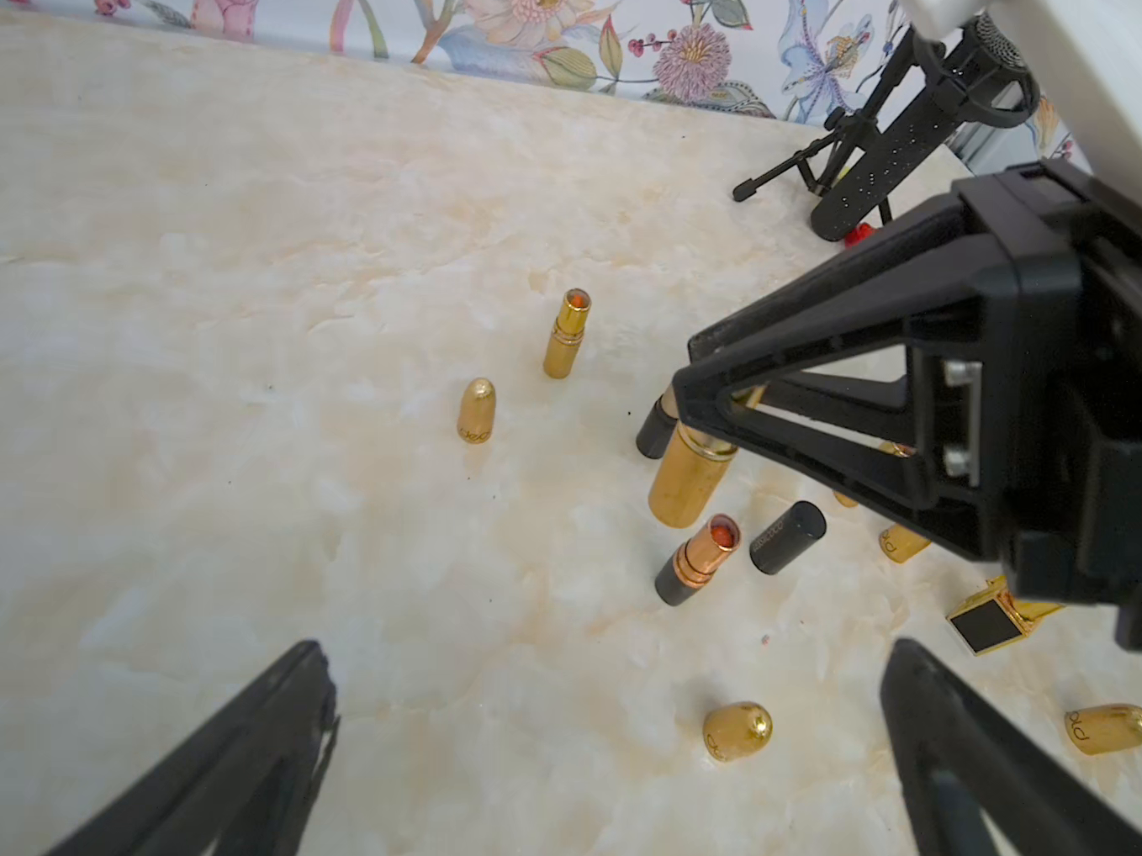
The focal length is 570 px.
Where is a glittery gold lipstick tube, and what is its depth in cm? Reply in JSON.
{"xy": [574, 309], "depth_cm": 31.5}
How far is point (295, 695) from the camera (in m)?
0.085
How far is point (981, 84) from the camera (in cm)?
38.3
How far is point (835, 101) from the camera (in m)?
0.731
